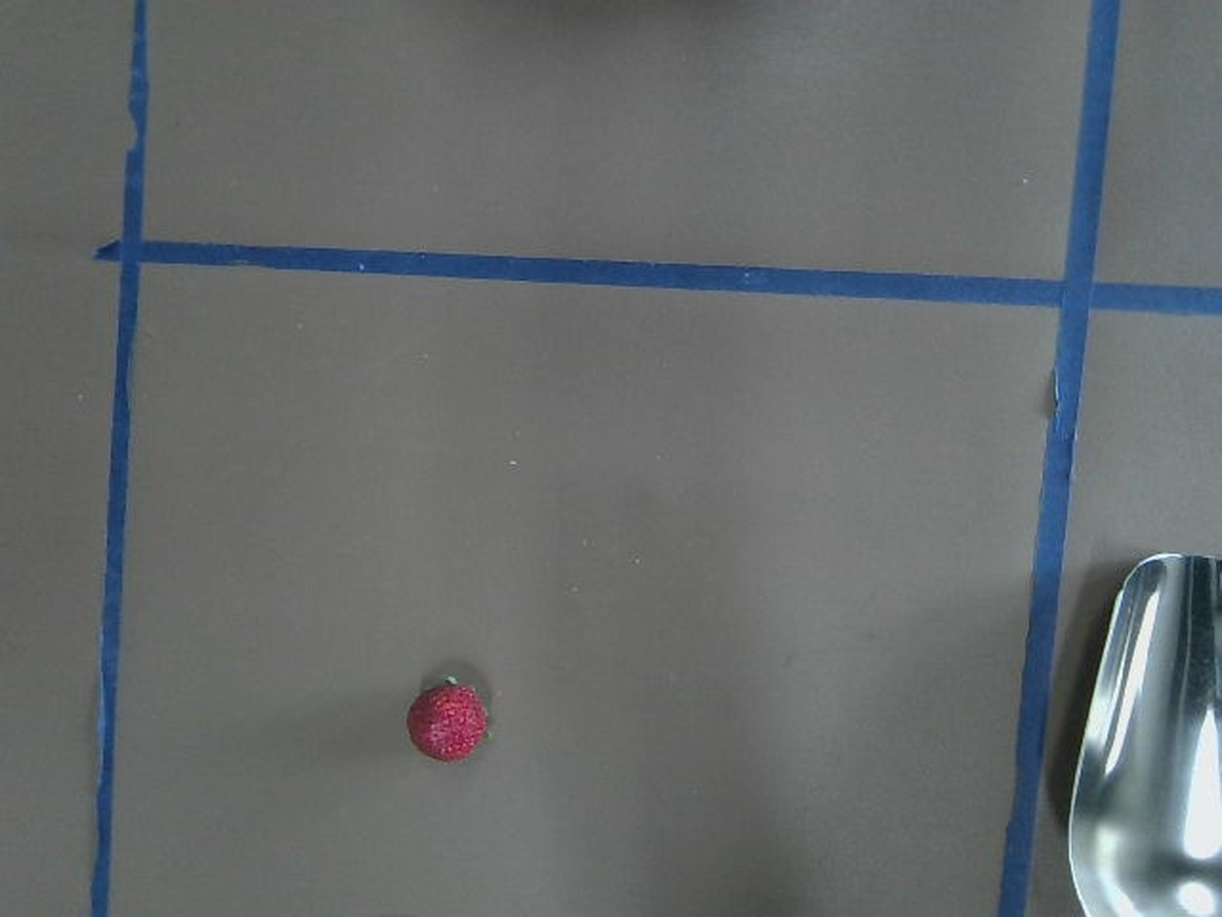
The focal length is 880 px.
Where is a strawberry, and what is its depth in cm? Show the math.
Pixel: (447, 717)
Edge pixels: (412, 742), (482, 703)
Size in the image = sqrt((482 - 412)^2 + (742 - 703)^2) = 80 px
True size: about 3.2 cm
Depth = focal length * true size / size in the image = 880 * 3.2 / 80 = 35.2 cm
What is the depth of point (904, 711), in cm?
35.0
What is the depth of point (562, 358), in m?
0.368
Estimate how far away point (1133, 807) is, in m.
0.323
